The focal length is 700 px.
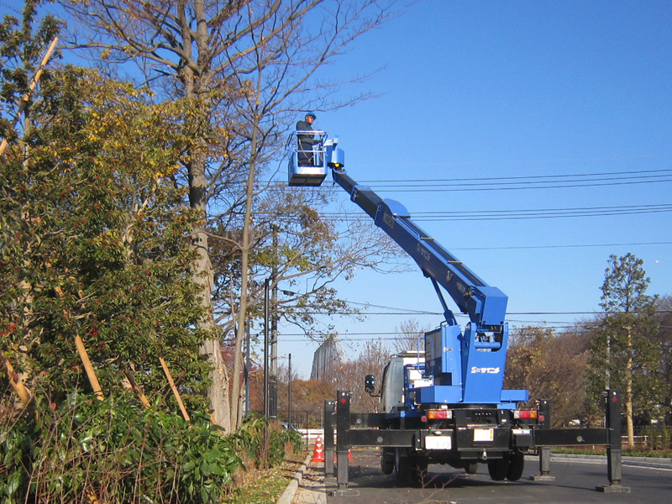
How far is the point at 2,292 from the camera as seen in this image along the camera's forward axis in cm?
760

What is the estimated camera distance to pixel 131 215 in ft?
37.7

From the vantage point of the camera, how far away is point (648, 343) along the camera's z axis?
2975 centimetres

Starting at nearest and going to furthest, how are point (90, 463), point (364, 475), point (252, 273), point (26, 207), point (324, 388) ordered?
point (90, 463) → point (26, 207) → point (364, 475) → point (252, 273) → point (324, 388)

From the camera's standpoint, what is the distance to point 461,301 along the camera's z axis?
40.0ft

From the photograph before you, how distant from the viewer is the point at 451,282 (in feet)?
40.5

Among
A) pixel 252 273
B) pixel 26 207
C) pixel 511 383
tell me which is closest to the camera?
pixel 26 207

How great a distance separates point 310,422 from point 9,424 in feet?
157

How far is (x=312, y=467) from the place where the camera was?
18.5 m

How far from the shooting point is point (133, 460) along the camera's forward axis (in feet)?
23.0

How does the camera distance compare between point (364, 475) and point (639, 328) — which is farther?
point (639, 328)

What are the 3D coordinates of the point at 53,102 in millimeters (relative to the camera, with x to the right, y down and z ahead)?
(-4065, -2156, 10062)

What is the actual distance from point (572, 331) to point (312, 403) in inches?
1082

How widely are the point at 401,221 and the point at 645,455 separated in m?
14.4

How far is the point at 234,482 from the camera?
1025 centimetres

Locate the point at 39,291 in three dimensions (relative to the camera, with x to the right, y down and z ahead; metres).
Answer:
(-3.82, 0.51, 9.01)

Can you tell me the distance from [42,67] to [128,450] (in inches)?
225

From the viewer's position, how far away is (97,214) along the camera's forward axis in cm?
952

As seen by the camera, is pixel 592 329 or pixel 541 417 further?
pixel 592 329

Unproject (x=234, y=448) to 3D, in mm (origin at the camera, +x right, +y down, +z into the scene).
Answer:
(-1493, 2893, 10320)

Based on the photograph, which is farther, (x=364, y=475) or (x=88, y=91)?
(x=364, y=475)

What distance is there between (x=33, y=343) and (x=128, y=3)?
10.2m

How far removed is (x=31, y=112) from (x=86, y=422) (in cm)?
509
